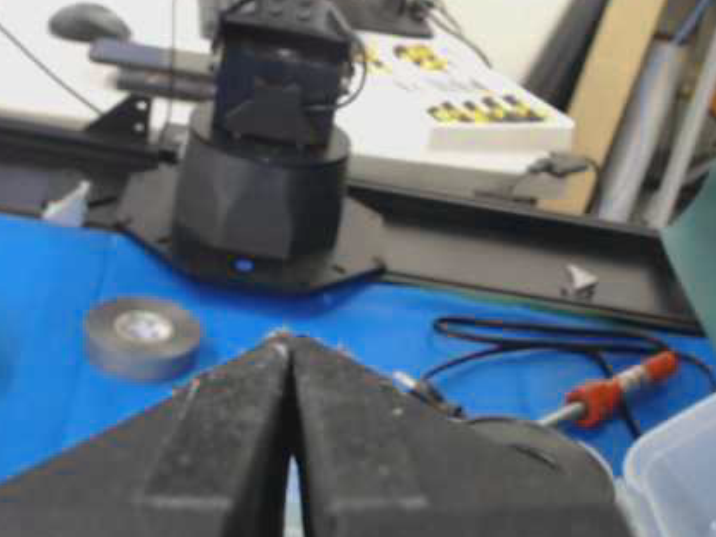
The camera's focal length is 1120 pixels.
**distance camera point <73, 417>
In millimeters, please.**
~638 millimeters.

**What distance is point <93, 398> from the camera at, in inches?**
~25.8 inches.

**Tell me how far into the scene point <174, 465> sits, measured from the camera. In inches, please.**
~4.1 inches.

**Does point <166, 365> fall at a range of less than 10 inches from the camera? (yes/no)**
No.

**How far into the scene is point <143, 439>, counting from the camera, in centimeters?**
~11.0 centimeters.

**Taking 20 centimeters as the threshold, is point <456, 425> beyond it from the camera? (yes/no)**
No.

